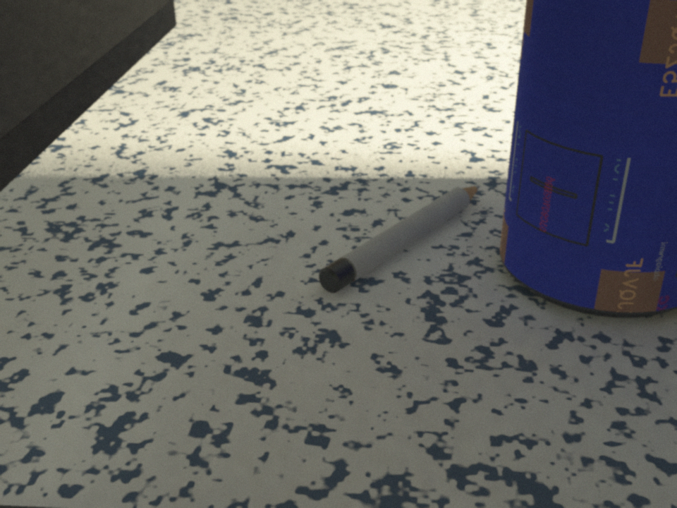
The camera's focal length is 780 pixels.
Operator: Okay, the spot at pixel (21, 113) versus the spot at pixel (89, 81): which one's closer to the camera? Reply in plain English.
Robot: The spot at pixel (21, 113) is in front.
Operator: what depth is the pen @ (394, 239) at
Give it in mm. Reply in plain English.
Robot: 295mm from the camera.
Operator: how far away is the spot at pixel (443, 487) from the camera in this shot
Give it in mm. Reply in plain English.
Robot: The camera is 196mm from the spot at pixel (443, 487).
Operator: How far away from the viewer does the spot at pixel (666, 284) sit, in mm? Reply in plain English.
Robot: Somewhere near 252mm.
Operator: Estimate how far from the lens the spot at pixel (105, 330) is. Give it in mm. Reply in plain English.
Robot: Close to 259mm.
